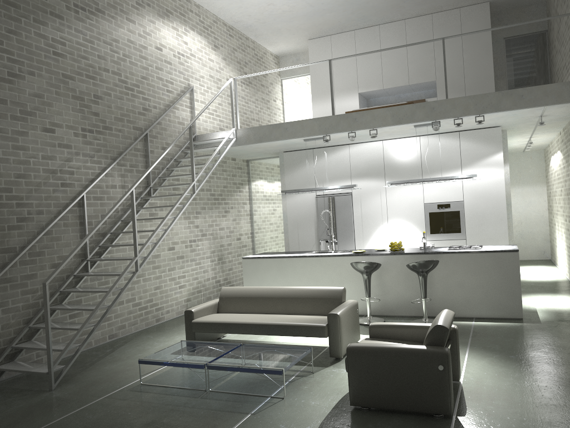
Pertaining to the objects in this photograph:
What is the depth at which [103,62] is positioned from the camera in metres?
7.37

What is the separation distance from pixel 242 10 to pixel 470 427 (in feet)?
30.1

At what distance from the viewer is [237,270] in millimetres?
10717

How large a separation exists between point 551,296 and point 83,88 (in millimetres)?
8153

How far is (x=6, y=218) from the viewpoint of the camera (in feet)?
18.9

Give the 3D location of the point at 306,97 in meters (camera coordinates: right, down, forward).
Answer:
(0.58, -3.13, 13.32)

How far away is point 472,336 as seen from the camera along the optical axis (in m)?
6.22

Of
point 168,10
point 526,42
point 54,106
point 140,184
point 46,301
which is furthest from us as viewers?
point 526,42

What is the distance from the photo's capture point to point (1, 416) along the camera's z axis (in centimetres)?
452

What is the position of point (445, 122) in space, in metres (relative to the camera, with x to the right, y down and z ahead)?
(2.59, -1.48, 7.98)

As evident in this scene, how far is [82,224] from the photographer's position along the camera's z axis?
681cm

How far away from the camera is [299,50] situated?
43.0 ft

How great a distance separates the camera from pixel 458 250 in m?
7.36

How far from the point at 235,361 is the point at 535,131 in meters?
7.88

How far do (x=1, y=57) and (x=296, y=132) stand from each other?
4.54 meters

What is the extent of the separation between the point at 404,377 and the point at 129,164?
5.51 metres

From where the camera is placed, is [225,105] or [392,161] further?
[225,105]

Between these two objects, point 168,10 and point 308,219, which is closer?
point 168,10

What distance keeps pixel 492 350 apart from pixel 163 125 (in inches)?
245

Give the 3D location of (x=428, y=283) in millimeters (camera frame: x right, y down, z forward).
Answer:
(2150, 1048, 7404)

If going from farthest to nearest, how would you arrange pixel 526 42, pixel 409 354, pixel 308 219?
pixel 526 42 → pixel 308 219 → pixel 409 354

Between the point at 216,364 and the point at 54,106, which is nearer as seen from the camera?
the point at 216,364

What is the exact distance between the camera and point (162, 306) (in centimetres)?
831
